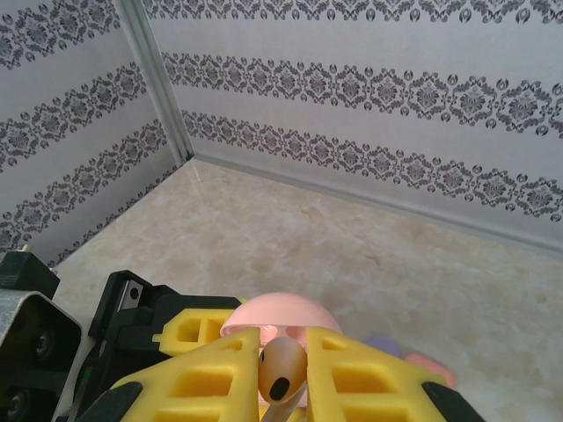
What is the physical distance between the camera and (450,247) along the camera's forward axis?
0.547 m

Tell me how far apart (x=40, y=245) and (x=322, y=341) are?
2.499 ft

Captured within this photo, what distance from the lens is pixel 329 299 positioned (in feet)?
1.667

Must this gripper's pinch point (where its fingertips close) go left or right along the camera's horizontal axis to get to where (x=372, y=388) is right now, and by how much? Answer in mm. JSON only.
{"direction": "right", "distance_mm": 19}

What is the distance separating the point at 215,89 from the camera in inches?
28.45

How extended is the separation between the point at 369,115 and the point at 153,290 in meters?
0.483

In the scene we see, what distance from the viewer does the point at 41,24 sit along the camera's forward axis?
1.885ft

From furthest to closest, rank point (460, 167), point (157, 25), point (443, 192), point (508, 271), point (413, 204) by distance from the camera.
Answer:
point (157, 25) → point (413, 204) → point (443, 192) → point (460, 167) → point (508, 271)

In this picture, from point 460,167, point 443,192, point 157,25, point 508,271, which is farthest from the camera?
point 157,25

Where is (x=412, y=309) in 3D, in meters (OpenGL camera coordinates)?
(0.181, -0.132, -0.477)

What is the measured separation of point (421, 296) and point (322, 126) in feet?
1.108

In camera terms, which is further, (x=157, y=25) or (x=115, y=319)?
(x=157, y=25)

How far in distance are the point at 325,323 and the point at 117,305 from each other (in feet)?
0.350

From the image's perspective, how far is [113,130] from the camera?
0.735 m

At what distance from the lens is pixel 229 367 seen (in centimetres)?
7.0

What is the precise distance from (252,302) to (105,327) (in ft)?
0.261

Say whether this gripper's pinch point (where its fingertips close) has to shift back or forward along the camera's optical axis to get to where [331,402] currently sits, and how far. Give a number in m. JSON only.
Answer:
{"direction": "back", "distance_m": 0.035}

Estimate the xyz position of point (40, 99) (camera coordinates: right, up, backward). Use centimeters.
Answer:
(-42.6, 20.3, -60.3)

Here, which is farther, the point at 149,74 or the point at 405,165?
the point at 149,74

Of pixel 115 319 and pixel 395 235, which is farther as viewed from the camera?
pixel 395 235

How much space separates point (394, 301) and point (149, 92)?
2.215 feet

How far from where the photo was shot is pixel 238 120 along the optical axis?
744mm

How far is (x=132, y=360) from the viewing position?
0.513 feet

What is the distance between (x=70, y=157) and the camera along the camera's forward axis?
67.5cm

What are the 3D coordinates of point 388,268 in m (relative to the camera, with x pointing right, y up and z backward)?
(0.165, -0.083, -0.533)

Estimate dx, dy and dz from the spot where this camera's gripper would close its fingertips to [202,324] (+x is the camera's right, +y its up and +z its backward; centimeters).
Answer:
(-3.5, -1.3, -5.7)

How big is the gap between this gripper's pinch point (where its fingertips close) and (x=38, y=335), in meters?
0.090
